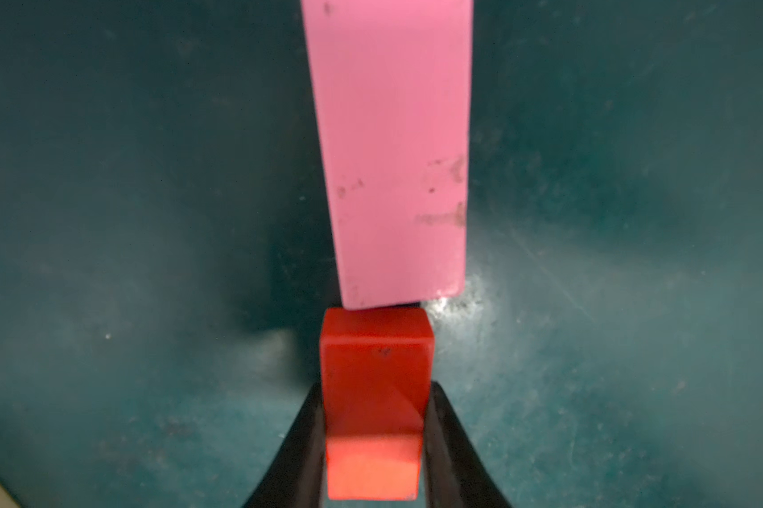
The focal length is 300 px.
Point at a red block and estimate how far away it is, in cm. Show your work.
Position in the image: (375, 343)
Endpoints: (323, 403), (426, 403)
Size in pixels = 426 - 323 = 103 px
Real size ≈ 2.6 cm
Depth = focal length · real size / size in pixels = 300 · 2.6 / 103 = 7.6 cm
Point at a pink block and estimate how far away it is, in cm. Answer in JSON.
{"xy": [381, 221], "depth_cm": 6.2}
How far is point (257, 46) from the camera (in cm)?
6.0
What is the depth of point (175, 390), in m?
0.087
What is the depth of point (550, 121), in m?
0.069
